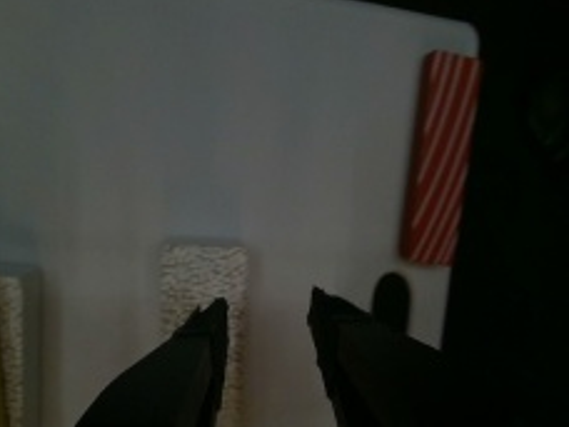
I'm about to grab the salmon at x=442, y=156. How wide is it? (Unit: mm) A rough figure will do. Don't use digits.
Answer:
thirty-one millimetres
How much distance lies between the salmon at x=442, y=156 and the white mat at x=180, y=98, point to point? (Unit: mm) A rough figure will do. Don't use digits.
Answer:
one hundred thirty-eight millimetres
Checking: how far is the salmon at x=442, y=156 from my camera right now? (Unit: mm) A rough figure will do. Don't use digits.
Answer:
two hundred six millimetres
